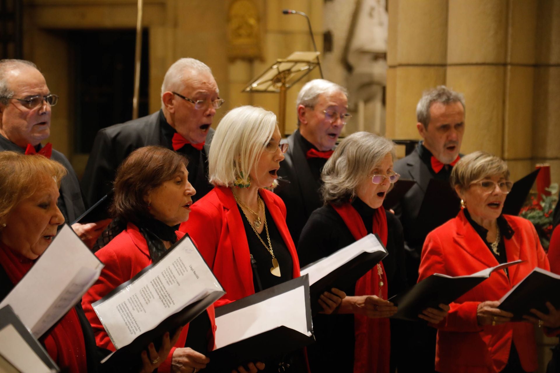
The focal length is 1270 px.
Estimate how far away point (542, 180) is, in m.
9.062
